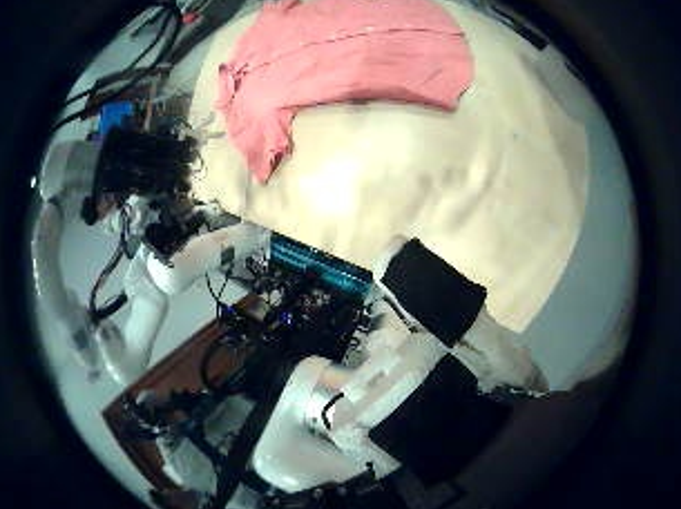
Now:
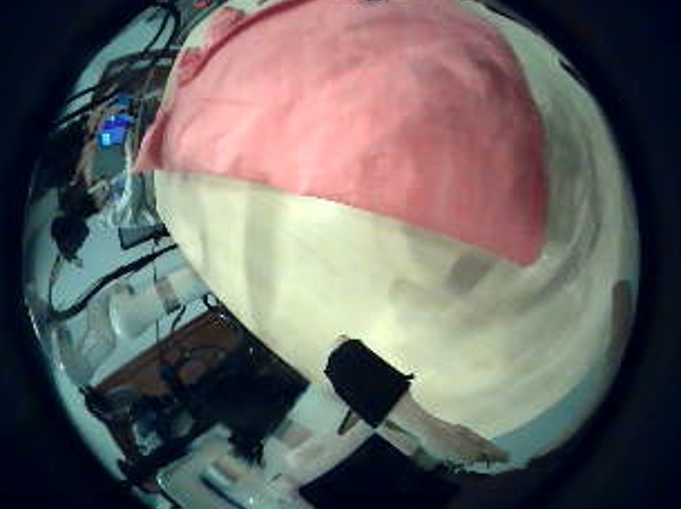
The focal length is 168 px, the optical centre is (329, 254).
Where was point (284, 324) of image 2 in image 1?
[368, 214]
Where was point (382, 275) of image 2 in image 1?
[433, 147]
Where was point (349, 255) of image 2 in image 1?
[416, 141]
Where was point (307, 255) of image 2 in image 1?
[391, 148]
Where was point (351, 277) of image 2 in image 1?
[418, 153]
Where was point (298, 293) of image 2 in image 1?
[384, 176]
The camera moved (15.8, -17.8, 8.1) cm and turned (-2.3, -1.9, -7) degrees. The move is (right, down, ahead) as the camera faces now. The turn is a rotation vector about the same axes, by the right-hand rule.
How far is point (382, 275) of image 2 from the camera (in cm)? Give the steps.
In image 1: (433, 147)
Lens distortion: too large to triangulate
Depth by eye ≈ 12.7 cm
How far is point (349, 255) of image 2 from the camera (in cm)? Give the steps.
In image 1: (416, 141)
Lens distortion: too large to triangulate
Depth by eye ≈ 13.5 cm
